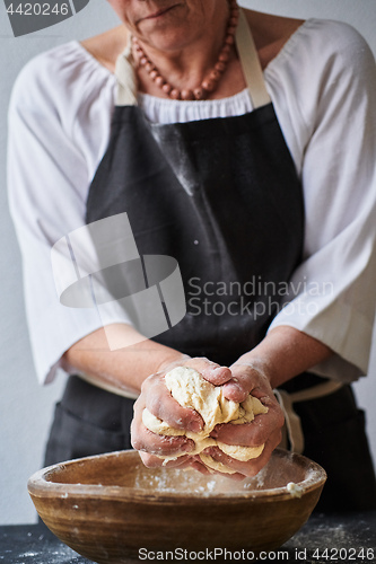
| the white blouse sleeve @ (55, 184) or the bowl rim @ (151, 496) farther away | white blouse sleeve |
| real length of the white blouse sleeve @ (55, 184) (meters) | 0.474 |
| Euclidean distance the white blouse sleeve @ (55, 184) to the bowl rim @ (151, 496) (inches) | 21.6 |
